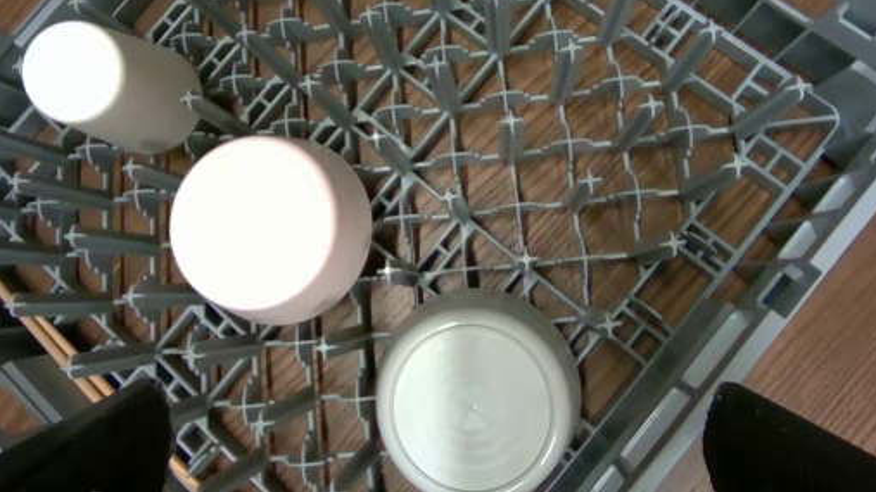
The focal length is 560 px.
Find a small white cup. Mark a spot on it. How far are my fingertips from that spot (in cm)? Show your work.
Where the fingertips would meet: at (434, 412), depth ≈ 9.5 cm
Small white cup: at (107, 82), depth ≈ 30.6 cm
Forward = object depth − fingertip depth = 30.6 − 9.5 = 21.1 cm
Right of the fingertips ≈ -18.0 cm
Down from the fingertips ≈ -10.3 cm
Straight-line distance = √(forward² + right² + down²) = √(21.1² + (-18.0)² + (-10.3)²) = 29.6 cm
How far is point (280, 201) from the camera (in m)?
0.310
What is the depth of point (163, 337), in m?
0.387
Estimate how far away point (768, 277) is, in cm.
28.9
